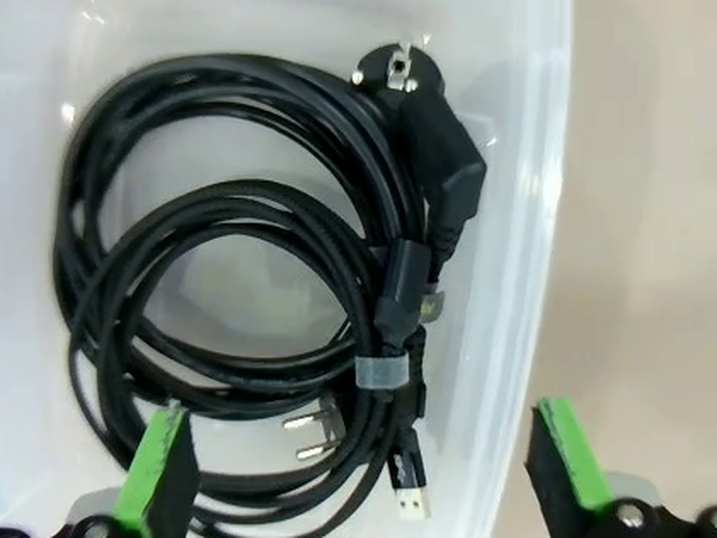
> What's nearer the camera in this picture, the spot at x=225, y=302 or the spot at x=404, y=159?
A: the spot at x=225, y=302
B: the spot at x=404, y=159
B
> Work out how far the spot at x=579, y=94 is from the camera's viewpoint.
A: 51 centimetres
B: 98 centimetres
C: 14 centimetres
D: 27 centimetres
D
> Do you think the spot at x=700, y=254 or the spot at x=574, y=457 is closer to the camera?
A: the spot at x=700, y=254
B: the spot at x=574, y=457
B
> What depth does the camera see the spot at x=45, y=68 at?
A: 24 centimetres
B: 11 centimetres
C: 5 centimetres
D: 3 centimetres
A
